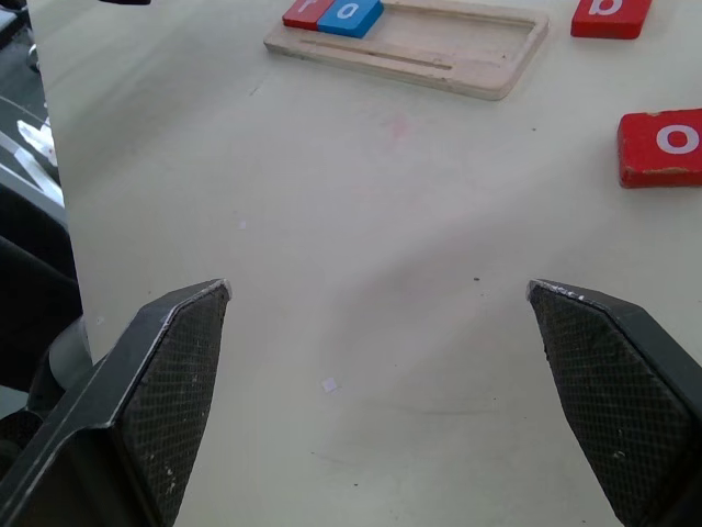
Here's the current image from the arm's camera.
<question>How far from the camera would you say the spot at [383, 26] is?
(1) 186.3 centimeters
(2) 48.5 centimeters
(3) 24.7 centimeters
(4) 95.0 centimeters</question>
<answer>(3) 24.7 centimeters</answer>
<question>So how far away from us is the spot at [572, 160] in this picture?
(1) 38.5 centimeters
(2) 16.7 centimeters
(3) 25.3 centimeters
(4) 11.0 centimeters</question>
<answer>(2) 16.7 centimeters</answer>
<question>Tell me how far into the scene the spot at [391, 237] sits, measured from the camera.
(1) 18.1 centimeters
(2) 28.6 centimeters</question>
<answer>(1) 18.1 centimeters</answer>
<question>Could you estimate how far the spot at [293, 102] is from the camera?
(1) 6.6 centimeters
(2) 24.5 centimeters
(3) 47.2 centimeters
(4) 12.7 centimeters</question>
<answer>(2) 24.5 centimeters</answer>
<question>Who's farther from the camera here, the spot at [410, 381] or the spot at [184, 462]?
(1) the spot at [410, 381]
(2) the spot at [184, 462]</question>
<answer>(1) the spot at [410, 381]</answer>
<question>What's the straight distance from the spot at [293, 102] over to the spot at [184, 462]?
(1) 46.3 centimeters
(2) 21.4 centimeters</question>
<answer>(2) 21.4 centimeters</answer>
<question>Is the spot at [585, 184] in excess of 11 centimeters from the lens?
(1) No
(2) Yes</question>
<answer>(2) Yes</answer>
